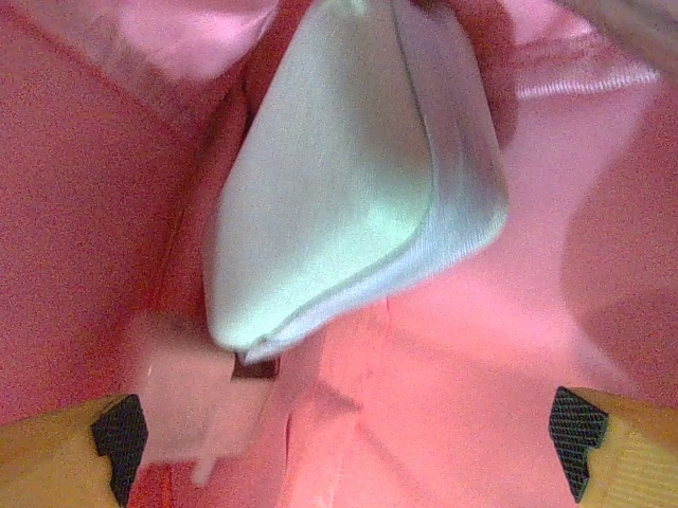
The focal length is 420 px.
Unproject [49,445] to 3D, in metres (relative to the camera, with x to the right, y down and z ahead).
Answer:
(-0.049, 0.032, 0.068)

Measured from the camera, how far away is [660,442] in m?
0.065

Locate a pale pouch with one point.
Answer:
(339, 191)

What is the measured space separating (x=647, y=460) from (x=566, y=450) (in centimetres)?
2.5

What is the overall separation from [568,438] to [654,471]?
24mm

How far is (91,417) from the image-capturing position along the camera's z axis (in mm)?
78

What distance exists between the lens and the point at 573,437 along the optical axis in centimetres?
8.6

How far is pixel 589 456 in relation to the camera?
81 mm

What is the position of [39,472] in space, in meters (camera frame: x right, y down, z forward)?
(-0.047, 0.034, 0.064)

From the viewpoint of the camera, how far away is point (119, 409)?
0.085 metres

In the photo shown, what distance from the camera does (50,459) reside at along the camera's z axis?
66 mm

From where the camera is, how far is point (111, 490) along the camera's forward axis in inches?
3.24

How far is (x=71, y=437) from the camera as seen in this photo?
0.071 meters
